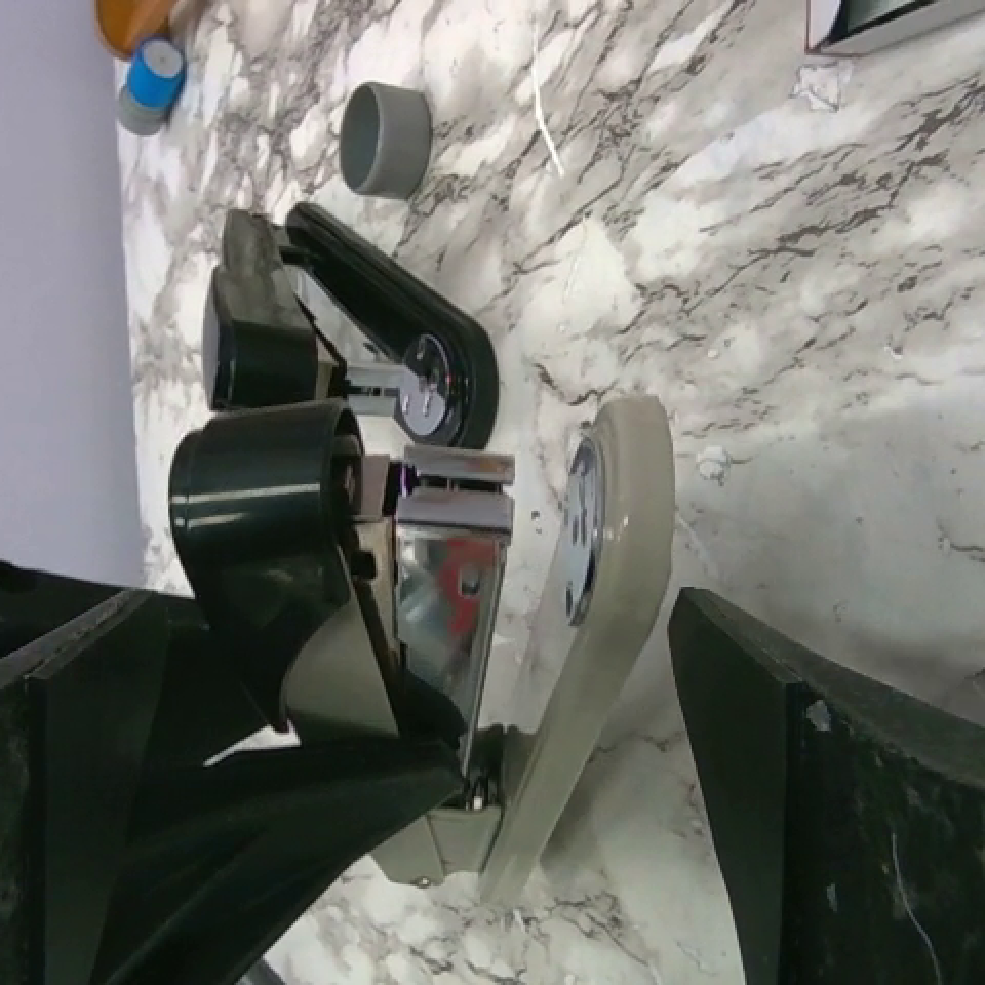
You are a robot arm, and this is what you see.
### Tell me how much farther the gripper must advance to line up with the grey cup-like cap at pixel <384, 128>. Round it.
Approx. 17 cm

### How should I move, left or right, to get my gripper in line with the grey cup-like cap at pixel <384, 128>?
Left

